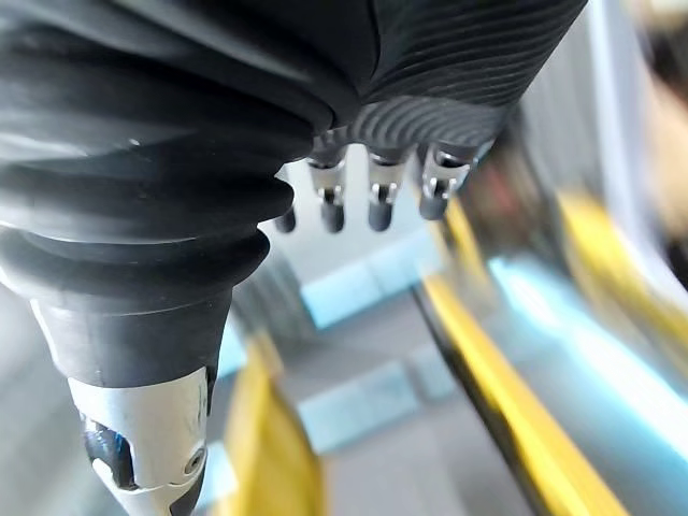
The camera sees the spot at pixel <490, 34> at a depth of 6.0 centimetres.
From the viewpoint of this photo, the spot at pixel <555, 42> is 6.8 centimetres away.
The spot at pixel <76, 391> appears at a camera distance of 7.5 centimetres.
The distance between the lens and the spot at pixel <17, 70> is 3.7 centimetres.
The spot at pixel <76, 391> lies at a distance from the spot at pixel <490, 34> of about 11.5 centimetres.
